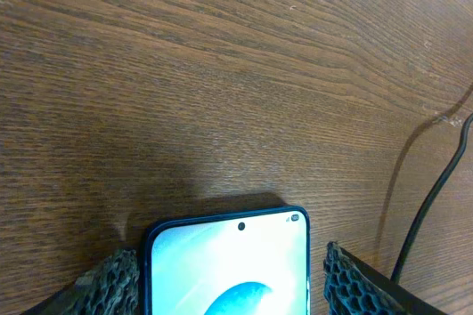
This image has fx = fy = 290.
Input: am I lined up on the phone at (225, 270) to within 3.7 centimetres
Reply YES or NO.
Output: YES.
